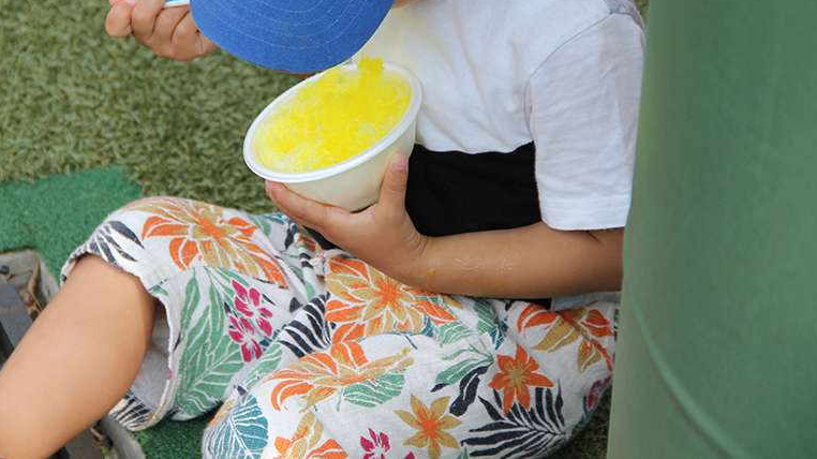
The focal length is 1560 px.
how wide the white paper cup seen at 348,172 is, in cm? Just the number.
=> 10.4
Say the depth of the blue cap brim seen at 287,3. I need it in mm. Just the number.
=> 958
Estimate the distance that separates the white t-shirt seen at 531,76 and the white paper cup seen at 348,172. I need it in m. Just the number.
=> 0.130
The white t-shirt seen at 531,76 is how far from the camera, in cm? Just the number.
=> 98.4
